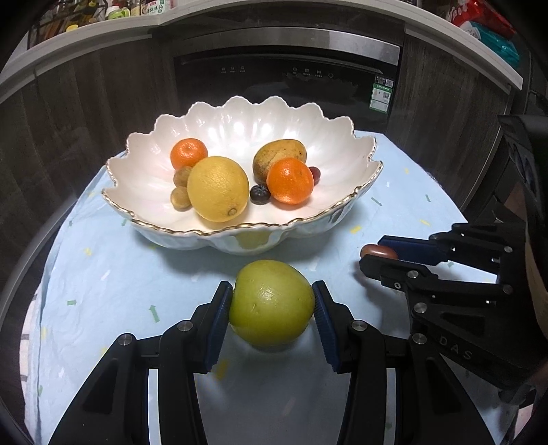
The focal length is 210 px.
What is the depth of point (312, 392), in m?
0.103
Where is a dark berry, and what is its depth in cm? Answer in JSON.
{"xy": [259, 194], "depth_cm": 20.1}
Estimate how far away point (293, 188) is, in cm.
18.4
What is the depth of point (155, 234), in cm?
11.1
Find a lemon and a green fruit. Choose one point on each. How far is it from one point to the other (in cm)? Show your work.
Lemon: at (218, 188), depth ≈ 15.5 cm
Green fruit: at (272, 305), depth ≈ 9.1 cm
Offset in the image plane ≈ 7.8 cm
Depth offset = 15.5 - 9.1 = 6.4 cm
Straight-line distance = √(offset in the image plane² + depth offset²) = √(7.8² + 6.4²) = 10.1 cm
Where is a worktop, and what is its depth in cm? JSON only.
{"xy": [103, 274], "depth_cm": 15.0}
